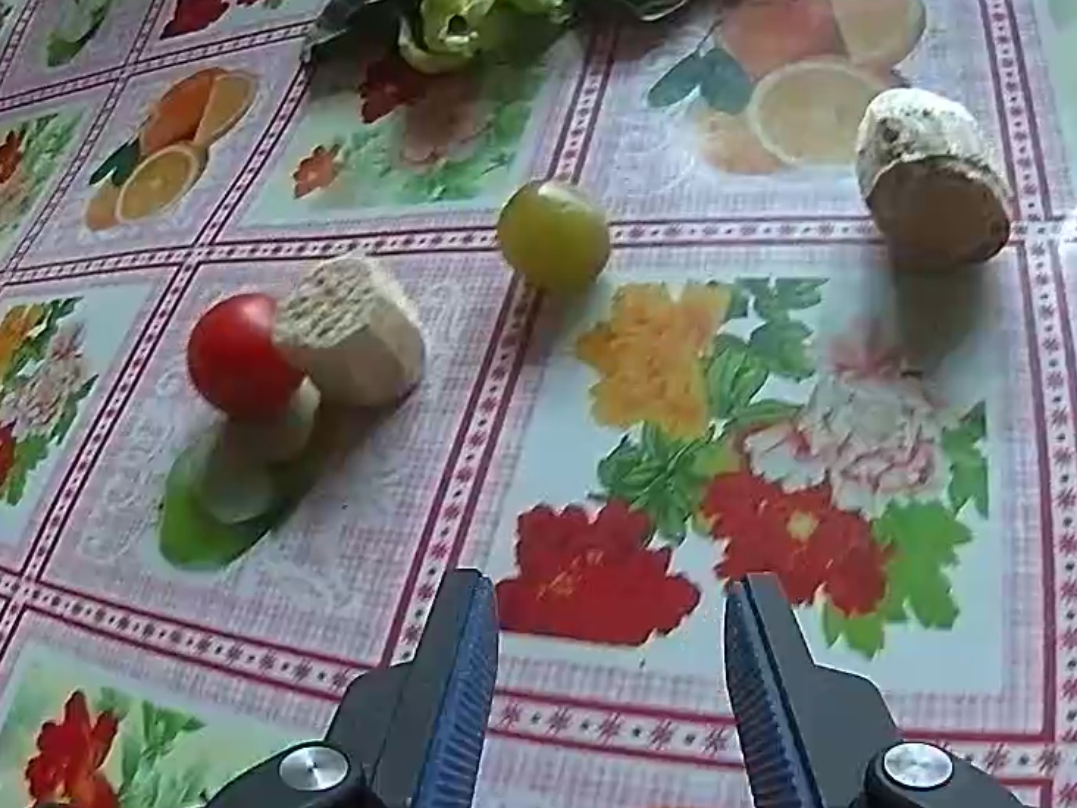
Relative to the tomato at (237, 363), is the camera's pointing error a rightward one? Answer: yes
Wedging a spacer between the green fruit at (547, 231) and the tomato at (237, 363), should it be placed just right or left of the green fruit at (547, 231) in the image? Answer: left
